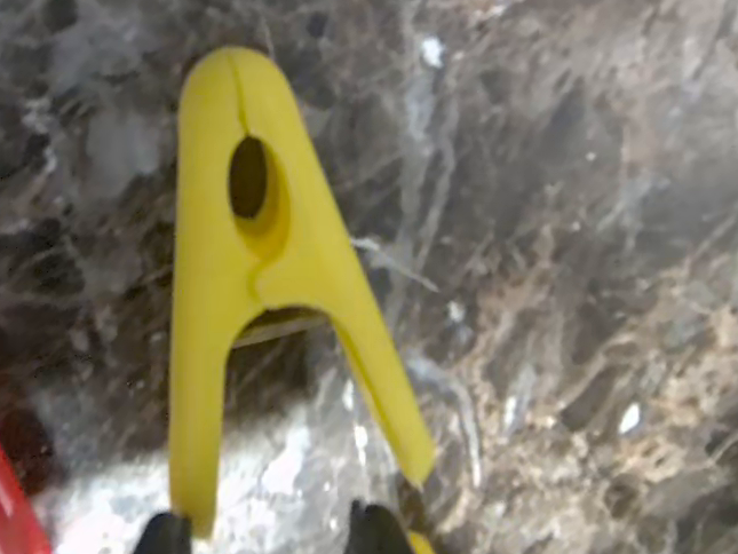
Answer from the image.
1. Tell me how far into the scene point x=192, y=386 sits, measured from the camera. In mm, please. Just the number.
86
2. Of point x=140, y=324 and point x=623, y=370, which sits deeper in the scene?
point x=623, y=370
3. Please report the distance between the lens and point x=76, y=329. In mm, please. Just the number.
104
